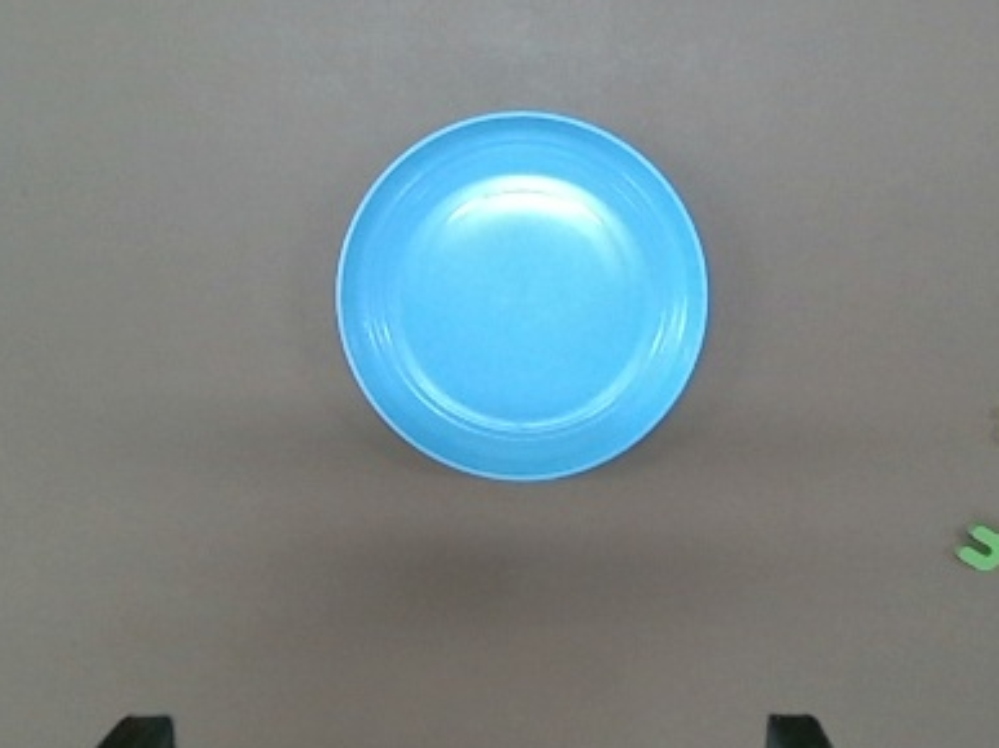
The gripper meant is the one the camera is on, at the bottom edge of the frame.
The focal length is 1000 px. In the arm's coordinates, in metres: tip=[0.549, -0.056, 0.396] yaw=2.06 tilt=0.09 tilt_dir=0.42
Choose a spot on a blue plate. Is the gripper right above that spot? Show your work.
Blue plate: at (520, 297)
Spot straight below the gripper: (523, 347)
Error right in the image ≈ -0.002 m
Error up in the image ≈ 0.027 m
Image right, in the arm's axes = (cos(yaw), sin(yaw)) = (cos(2.06), sin(2.06)) = (-0.470, 0.883)
Image up, in the arm's axes = (-sin(yaw), cos(yaw)) = (-0.883, -0.470)
Move = error right · image right + error up · image up = -0.002 · (-0.470, 0.883) + 0.027 · (-0.883, -0.470) = (-0.023, -0.014) m
New position = tip + move = (0.549, -0.056) + (-0.023, -0.014) = (0.526, -0.070) m
Distance to move = √((-0.023)² + (-0.014)²) = 0.027 m
Lined up (within 0.02 m)? 0.027 ≥ 0.02, so no
